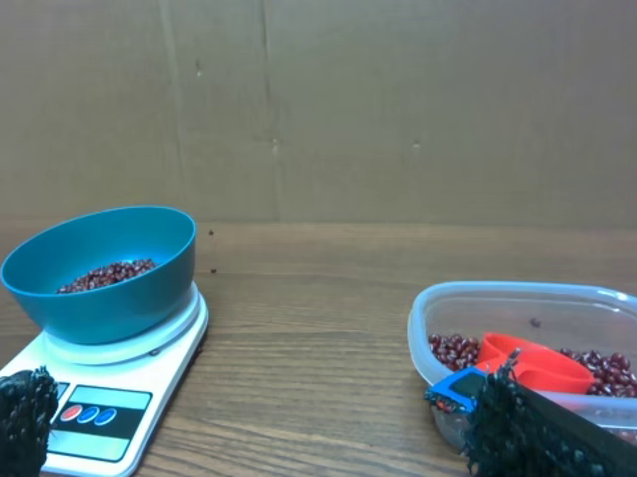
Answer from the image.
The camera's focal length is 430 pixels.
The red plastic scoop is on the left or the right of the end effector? Right.
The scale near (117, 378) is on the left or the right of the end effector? Left.
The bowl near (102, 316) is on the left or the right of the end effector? Left.
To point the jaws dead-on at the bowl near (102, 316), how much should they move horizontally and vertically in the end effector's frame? 12.7cm left, 11.9cm down.
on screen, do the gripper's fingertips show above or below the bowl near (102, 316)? Below.
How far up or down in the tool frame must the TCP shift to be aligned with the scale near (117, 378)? 17.3cm down.
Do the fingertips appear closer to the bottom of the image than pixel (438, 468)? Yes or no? No.
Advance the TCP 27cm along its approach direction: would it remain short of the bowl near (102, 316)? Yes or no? No.
